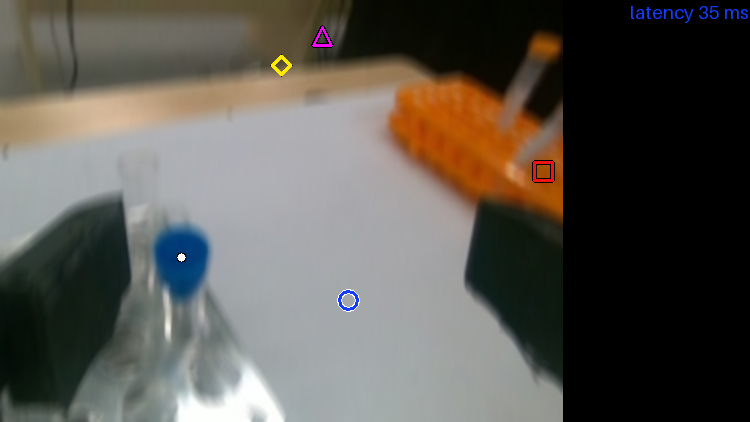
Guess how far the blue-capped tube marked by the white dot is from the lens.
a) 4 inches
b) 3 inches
a
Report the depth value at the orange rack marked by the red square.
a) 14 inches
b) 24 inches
a
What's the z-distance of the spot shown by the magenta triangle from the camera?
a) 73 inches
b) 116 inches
a
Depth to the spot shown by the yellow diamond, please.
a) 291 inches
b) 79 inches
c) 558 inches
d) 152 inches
b
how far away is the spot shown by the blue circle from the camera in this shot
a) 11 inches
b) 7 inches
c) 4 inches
a
